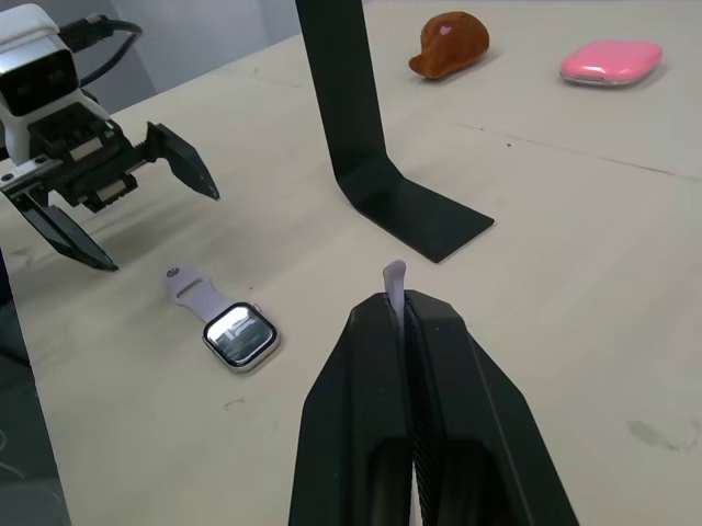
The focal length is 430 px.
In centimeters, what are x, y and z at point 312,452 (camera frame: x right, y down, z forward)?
(-0.5, 2.7, 6.0)

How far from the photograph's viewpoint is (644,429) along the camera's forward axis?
0.546 feet

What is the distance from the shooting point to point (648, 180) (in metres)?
0.28

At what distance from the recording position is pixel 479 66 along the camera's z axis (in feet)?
1.60

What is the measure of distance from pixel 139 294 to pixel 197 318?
0.06 m

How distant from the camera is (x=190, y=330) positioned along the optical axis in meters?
0.27

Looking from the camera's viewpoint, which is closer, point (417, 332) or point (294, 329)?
point (417, 332)

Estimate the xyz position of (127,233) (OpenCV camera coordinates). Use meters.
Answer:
(-0.192, -0.022, 0.373)

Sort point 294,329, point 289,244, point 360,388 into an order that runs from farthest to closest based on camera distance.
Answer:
1. point 289,244
2. point 294,329
3. point 360,388

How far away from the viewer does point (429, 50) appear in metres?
0.48

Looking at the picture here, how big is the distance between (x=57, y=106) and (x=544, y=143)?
0.34m

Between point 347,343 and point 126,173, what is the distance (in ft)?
0.92

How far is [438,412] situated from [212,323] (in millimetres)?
210

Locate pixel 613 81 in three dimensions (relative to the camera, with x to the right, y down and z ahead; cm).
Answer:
(23.6, -15.9, 38.1)

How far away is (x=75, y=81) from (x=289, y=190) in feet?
0.56

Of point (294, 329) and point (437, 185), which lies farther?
point (437, 185)

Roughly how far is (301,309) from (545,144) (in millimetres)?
236

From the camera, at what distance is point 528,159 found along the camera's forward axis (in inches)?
12.96

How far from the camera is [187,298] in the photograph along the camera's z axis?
0.29 meters

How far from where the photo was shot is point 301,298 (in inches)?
10.51

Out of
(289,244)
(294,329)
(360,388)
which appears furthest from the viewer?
(289,244)

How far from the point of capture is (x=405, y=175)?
0.35 meters
